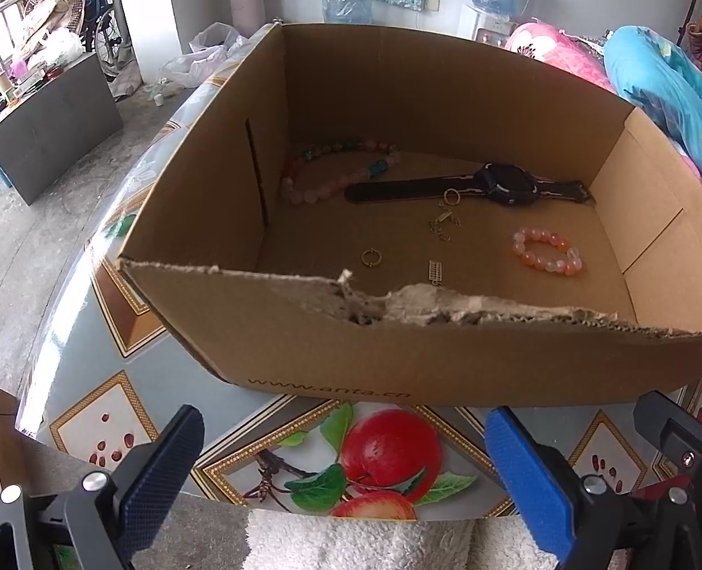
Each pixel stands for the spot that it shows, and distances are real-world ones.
- Give me the direct distance from the spot at pixel 342,26 to the spot at pixel 434,364. A rough figure will do.
- 9 inches
- The spot at pixel 139,118 is how far from the camera? A rough figure will do.
- 47 inches
- i need the depth for the spot at pixel 290,36
A rough figure will do.
- 8 inches
